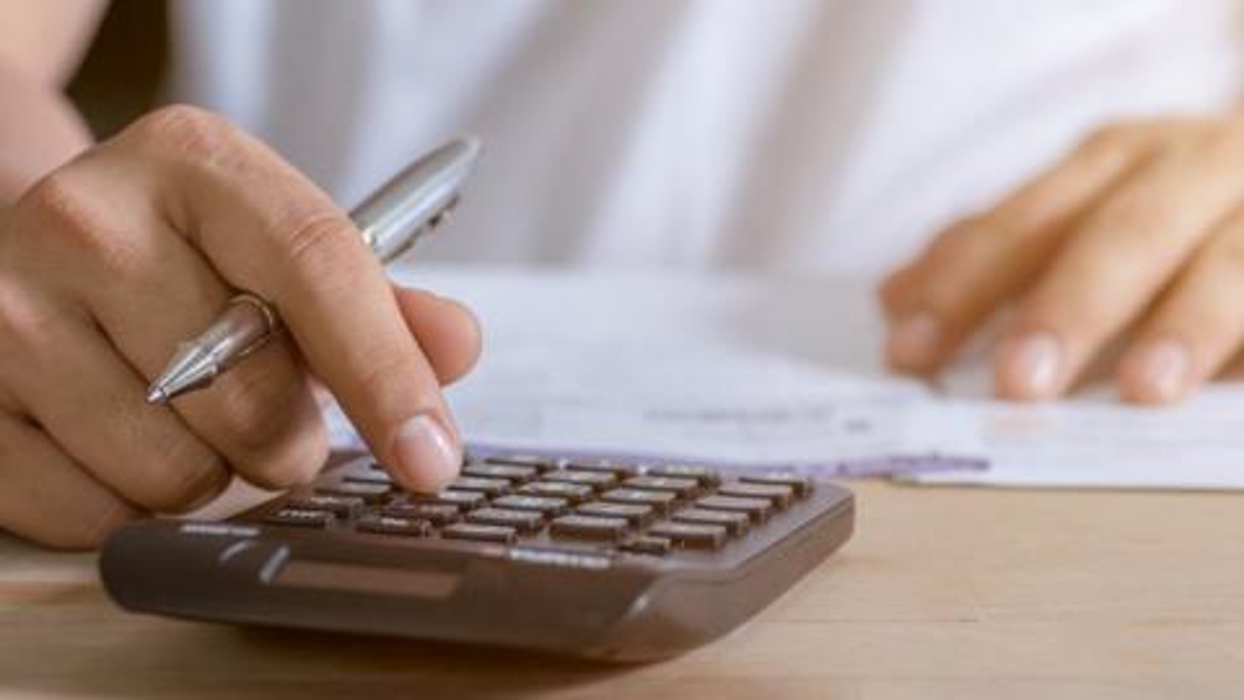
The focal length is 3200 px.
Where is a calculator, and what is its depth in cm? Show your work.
Pixel: (498, 556)
Endpoints: (104, 571), (851, 530)
Apparent span = √((851 − 104)² + (571 − 530)²) = 748 px
True span ≈ 13.5 cm
Depth = focal length × true span / apparent span = 3200 × 13.5 / 748 = 57.8 cm
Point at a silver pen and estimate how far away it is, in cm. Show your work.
Pixel: (379, 234)
Endpoints: (149, 400), (478, 149)
Apparent span = √((478 − 149)² + (400 − 149)²) = 414 px
True span ≈ 9.3 cm
Depth = focal length × true span / apparent span = 3200 × 9.3 / 414 = 71.9 cm
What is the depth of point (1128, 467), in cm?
74.1
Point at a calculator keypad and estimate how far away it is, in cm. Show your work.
Pixel: (553, 506)
Endpoints: (263, 517), (807, 496)
Apparent span = √((807 − 263)² + (517 − 496)²) = 544 px
True span ≈ 10.5 cm
Depth = focal length × true span / apparent span = 3200 × 10.5 / 544 = 61.8 cm
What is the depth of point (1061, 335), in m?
0.851
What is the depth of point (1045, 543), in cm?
67.0
